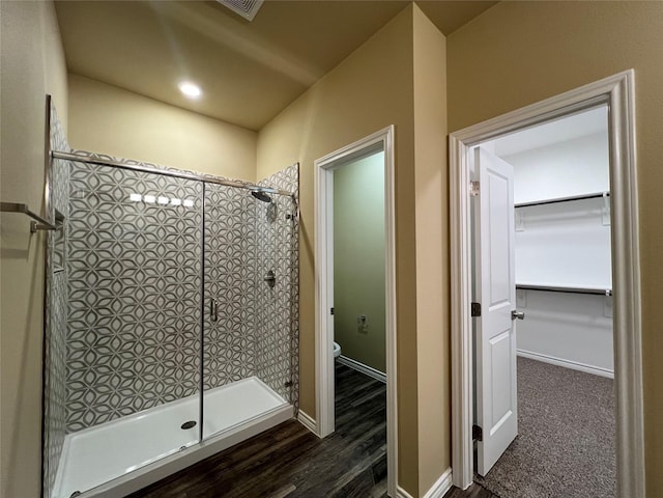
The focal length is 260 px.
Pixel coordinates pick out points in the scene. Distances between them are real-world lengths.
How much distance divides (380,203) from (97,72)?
2616 millimetres

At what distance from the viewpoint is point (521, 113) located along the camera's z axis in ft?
4.27

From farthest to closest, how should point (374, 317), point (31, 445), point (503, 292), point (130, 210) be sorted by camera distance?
point (374, 317)
point (130, 210)
point (503, 292)
point (31, 445)

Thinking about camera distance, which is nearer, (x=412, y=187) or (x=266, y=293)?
(x=412, y=187)

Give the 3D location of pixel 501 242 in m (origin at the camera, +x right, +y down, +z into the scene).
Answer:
(1.19, -0.05, 1.83)

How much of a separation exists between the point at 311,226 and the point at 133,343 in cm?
180

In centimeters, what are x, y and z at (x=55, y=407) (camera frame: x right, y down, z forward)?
(-167, 95, 158)

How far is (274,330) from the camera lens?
8.30 ft

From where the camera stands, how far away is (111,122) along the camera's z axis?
2.14m

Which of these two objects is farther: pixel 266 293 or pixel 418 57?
pixel 266 293

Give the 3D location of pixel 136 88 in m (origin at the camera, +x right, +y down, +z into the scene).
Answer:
(-1.62, -1.33, 2.17)

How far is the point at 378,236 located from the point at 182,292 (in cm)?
206

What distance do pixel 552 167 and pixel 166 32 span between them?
14.5 ft

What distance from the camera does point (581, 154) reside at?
10.8 feet

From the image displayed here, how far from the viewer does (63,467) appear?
1647 mm

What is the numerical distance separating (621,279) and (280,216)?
7.27 ft

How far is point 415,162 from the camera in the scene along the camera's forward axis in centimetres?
139

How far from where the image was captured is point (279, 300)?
2.46 m

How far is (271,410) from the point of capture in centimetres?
216

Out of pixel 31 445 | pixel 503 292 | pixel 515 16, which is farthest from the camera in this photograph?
pixel 503 292

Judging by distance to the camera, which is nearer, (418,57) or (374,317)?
(418,57)

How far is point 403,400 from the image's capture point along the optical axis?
4.72 ft

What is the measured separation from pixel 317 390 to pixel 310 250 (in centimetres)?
108
